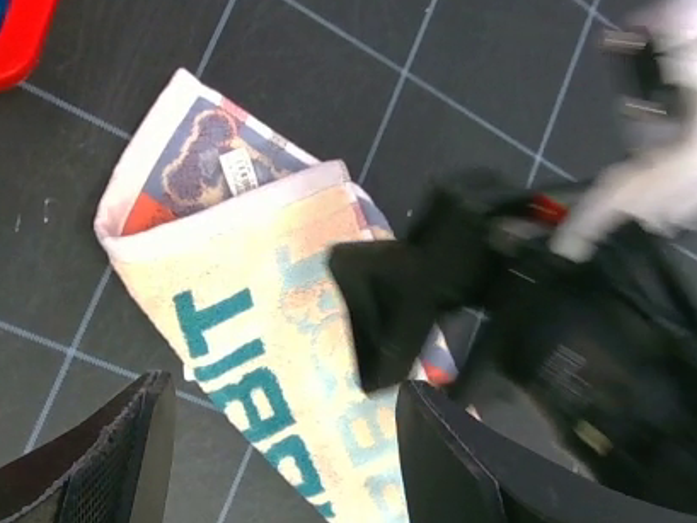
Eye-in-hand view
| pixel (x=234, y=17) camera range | 35.7 cm |
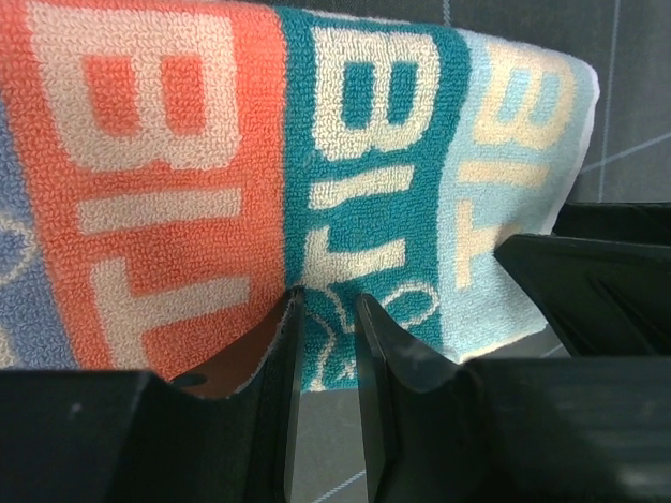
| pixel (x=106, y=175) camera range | 10.2 cm |
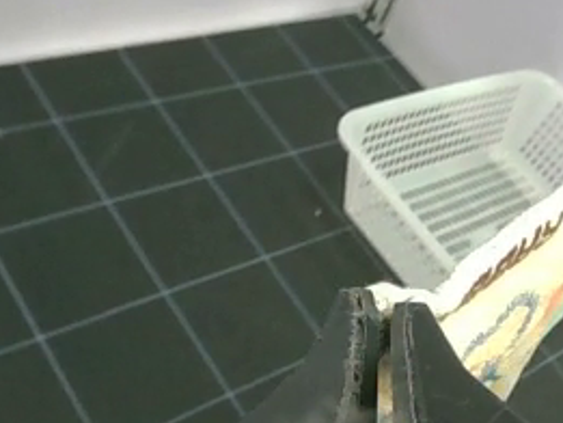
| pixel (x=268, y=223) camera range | 82.8 cm |
